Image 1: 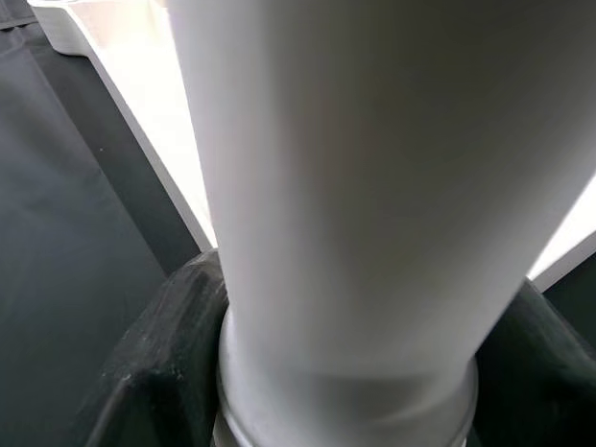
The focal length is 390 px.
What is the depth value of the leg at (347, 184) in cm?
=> About 4.6 centimetres.
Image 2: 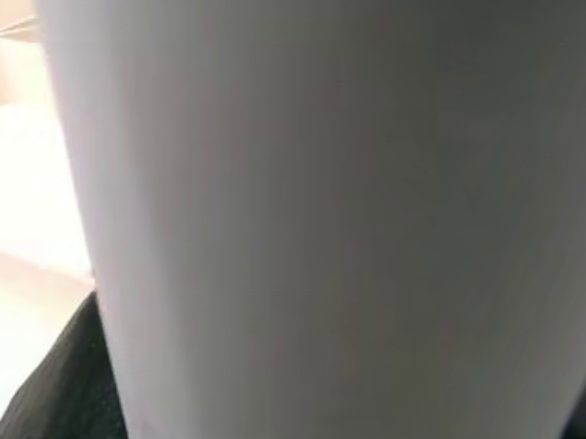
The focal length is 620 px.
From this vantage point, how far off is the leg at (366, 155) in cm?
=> Roughly 4.6 centimetres from the viewpoint.
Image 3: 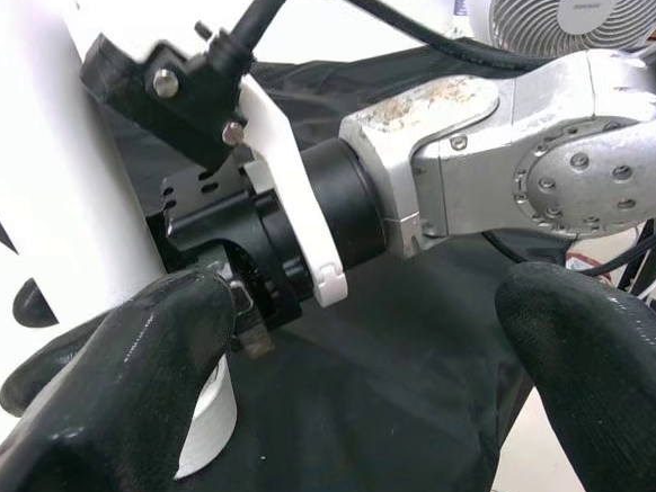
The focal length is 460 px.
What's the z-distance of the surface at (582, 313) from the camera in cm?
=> The camera is 7.6 centimetres from the surface at (582, 313).
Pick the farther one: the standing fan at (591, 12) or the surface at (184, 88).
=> It would be the standing fan at (591, 12).
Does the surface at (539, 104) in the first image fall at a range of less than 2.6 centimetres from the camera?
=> no
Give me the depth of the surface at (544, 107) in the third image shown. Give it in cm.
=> Close to 14.3 centimetres.
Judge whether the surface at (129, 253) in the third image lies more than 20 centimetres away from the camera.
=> no
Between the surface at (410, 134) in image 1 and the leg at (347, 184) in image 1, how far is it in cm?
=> About 0.9 centimetres apart.
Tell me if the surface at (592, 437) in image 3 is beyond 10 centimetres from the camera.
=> no
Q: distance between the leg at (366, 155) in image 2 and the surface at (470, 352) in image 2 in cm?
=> I get 2.3 centimetres.
